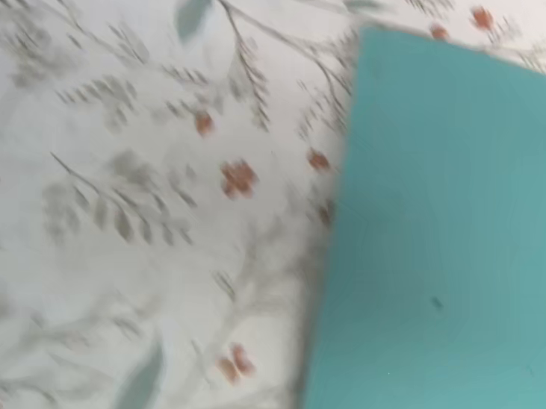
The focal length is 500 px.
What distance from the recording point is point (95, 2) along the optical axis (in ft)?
0.938

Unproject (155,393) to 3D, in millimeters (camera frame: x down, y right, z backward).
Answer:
(71, -43, -228)

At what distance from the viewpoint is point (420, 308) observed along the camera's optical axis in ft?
0.771

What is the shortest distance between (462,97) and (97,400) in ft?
0.720

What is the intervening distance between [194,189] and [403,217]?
10.0 cm

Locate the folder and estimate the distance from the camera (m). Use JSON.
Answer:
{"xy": [522, 325], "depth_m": 0.231}

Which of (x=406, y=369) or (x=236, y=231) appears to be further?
(x=236, y=231)

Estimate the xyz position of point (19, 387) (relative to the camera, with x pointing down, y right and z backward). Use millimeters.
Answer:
(65, -90, -231)

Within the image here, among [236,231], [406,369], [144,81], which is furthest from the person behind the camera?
[144,81]

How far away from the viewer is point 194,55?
0.278 m

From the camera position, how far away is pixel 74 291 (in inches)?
9.51

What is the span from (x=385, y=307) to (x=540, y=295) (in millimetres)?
83

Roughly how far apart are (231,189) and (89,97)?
0.077 m

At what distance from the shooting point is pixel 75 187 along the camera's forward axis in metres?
0.256

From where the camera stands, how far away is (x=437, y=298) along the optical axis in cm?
23.6

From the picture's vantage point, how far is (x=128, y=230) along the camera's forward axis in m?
0.249

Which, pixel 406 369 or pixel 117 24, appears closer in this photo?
pixel 406 369

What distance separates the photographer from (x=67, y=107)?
0.268m
